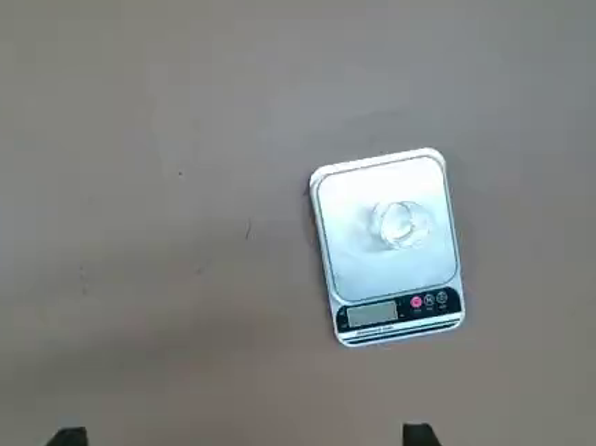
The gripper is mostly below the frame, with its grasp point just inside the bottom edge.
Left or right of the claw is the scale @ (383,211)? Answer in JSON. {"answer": "right"}
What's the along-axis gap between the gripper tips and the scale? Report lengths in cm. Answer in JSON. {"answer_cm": 41.3}
